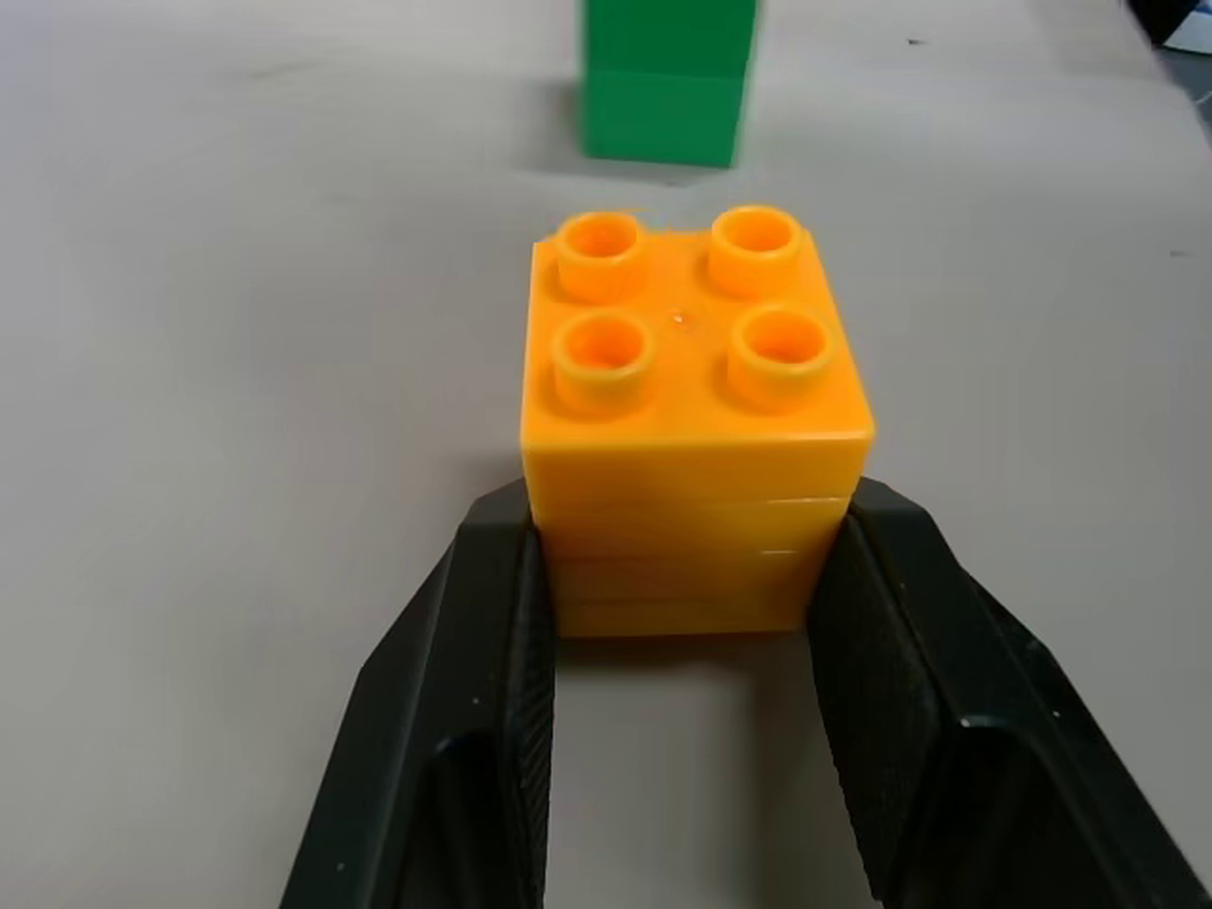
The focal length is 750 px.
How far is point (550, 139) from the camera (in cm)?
17.4
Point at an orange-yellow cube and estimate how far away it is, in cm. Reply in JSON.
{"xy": [692, 419], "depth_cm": 7.3}
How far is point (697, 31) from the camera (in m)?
0.139
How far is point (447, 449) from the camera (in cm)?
11.9
